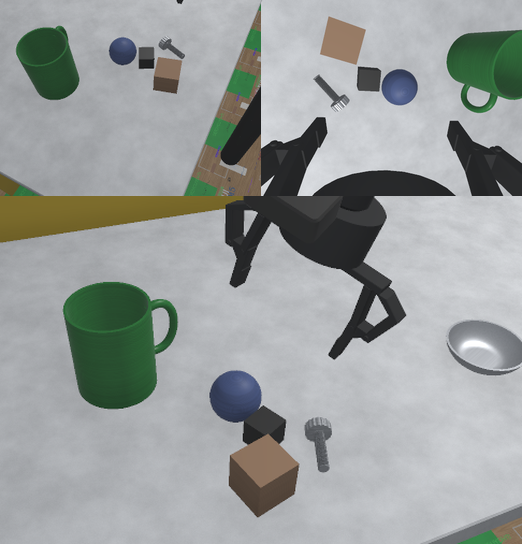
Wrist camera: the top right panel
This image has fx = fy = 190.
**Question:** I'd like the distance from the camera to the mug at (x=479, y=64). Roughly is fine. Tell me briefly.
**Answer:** 252 millimetres, roughly.

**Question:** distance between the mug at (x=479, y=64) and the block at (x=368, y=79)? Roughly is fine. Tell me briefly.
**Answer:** Around 155 millimetres, point to point.

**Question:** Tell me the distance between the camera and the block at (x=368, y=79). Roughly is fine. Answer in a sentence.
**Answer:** The camera is 275 millimetres from the block at (x=368, y=79).

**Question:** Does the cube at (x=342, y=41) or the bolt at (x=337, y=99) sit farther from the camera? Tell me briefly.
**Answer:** The bolt, by depth.

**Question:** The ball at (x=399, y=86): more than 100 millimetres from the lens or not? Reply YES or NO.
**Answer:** YES

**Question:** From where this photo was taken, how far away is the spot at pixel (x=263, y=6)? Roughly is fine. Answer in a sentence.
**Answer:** It's roughly 246 millimetres from the lens.

